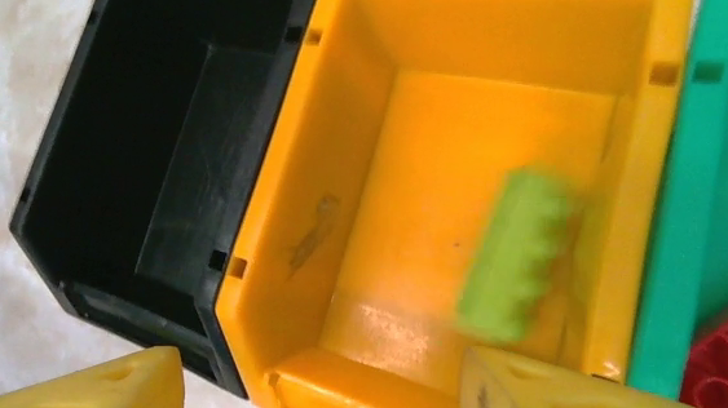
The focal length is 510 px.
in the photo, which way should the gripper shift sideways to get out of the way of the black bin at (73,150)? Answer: Right
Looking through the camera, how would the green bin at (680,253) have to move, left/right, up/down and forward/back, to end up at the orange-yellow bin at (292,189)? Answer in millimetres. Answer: Left: 101 mm, then up: 16 mm, then forward: 60 mm
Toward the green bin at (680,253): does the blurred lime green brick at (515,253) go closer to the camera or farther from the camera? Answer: Closer
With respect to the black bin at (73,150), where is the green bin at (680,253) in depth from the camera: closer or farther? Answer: Closer
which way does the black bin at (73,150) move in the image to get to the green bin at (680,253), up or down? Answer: Down
